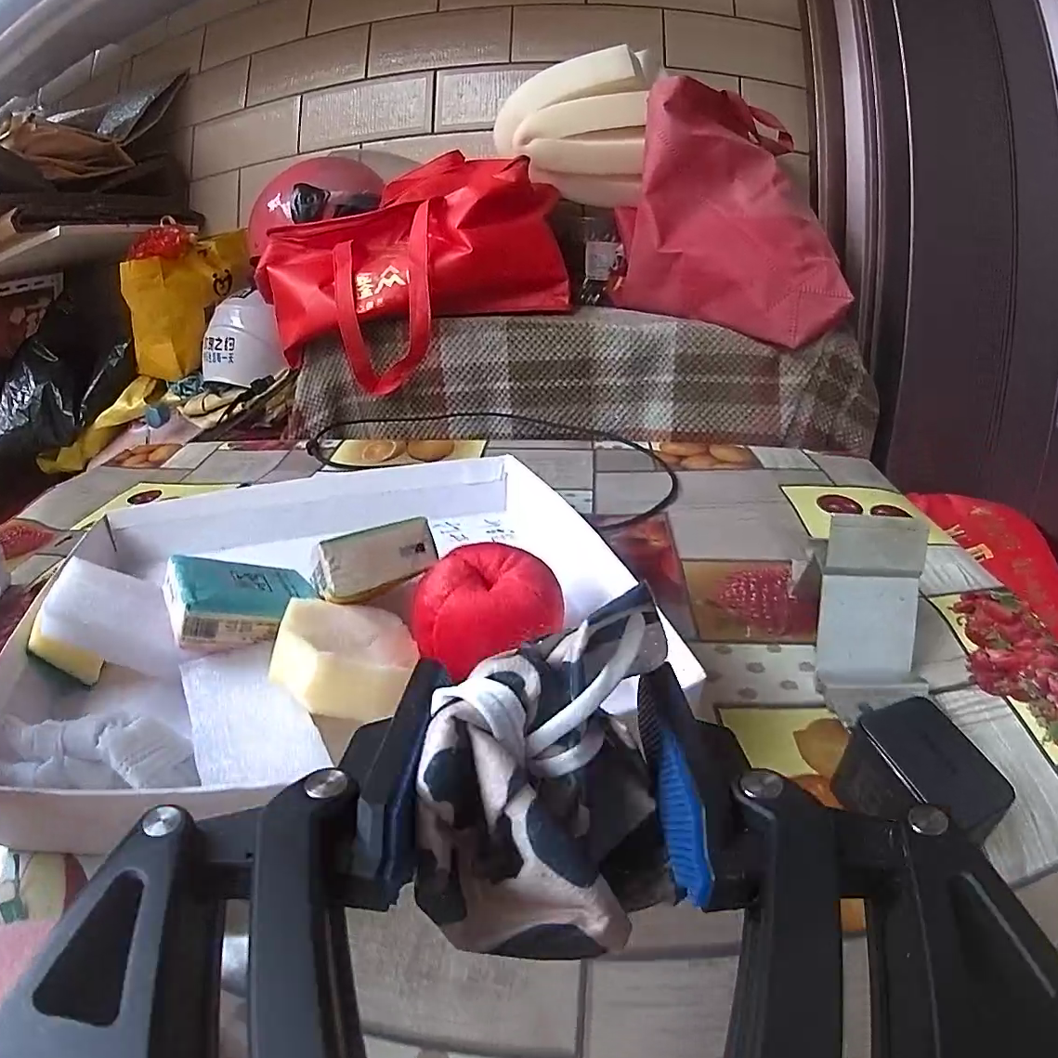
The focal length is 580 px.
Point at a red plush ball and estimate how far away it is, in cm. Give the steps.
Position in the image: (484, 609)
Edge pixels: (412, 637), (550, 569)
Size in the image = sqrt((550 - 412)**2 + (637 - 569)**2) = 154 px
Real size ~ 6.6 cm
Distance from the camera = focal length * real size / size in the image = 580 * 6.6 / 154 = 24.9 cm
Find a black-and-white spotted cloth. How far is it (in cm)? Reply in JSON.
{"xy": [524, 800], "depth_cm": 7.9}
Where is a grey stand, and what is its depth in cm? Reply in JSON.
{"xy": [868, 612], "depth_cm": 24.7}
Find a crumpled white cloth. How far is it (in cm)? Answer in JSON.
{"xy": [95, 747], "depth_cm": 14.2}
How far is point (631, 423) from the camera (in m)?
0.674
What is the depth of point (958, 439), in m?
0.593
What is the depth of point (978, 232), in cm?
48.6
